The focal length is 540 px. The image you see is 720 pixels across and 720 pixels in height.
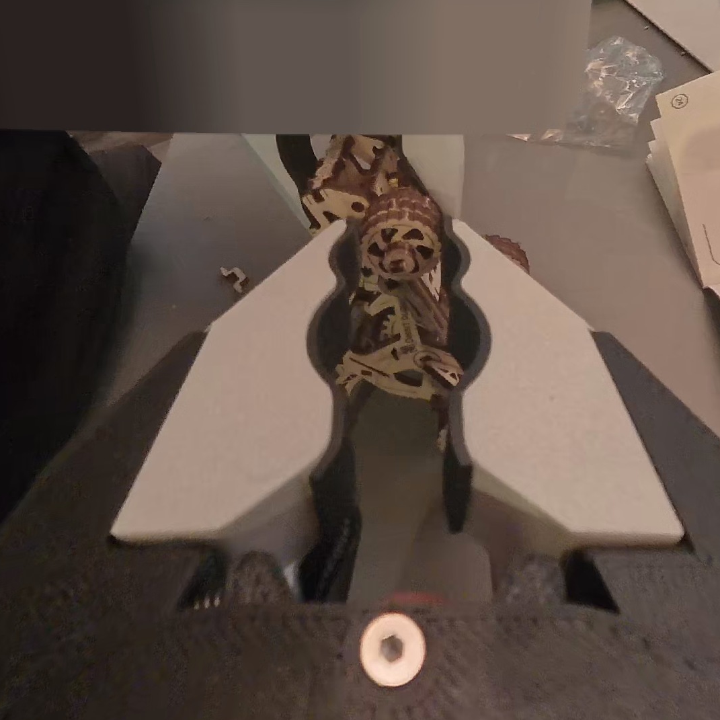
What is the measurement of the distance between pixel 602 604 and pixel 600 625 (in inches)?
0.41

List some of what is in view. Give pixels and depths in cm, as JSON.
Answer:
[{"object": "plastic bag", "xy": [616, 84], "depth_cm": 26.7}, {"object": "model", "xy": [396, 335], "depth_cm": 17.6}]

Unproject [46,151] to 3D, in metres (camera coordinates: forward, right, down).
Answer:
(0.263, -0.151, -0.104)

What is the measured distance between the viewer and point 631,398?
0.263ft

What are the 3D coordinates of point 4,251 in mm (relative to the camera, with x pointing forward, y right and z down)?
(234, -147, -48)

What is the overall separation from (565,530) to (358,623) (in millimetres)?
26

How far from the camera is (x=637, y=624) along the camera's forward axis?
58 mm

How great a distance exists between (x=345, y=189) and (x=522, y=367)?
0.08m

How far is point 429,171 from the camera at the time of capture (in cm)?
14.5

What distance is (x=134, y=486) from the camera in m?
0.07

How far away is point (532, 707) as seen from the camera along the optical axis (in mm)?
50

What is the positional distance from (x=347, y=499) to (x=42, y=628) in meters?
0.15

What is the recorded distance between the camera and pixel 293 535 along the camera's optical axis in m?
0.07

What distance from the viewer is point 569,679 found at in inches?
2.03

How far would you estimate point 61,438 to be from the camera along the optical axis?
0.29 meters
